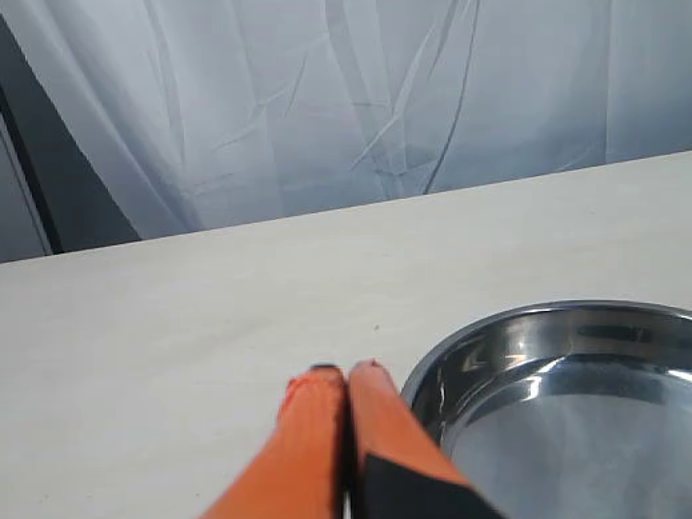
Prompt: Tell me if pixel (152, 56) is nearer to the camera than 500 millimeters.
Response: nope

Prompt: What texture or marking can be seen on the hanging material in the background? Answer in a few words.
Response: Creases and wrinkles

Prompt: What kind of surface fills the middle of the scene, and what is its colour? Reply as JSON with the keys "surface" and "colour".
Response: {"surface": "tabletop", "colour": "cream"}

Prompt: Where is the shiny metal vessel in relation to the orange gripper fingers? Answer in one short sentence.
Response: The shiny metal vessel is to the right of the orange gripper fingers.

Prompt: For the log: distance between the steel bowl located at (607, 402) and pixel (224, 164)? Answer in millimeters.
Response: Estimated: 518 millimeters.

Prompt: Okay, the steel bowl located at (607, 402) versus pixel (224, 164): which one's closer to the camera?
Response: I'd say the steel bowl located at (607, 402).

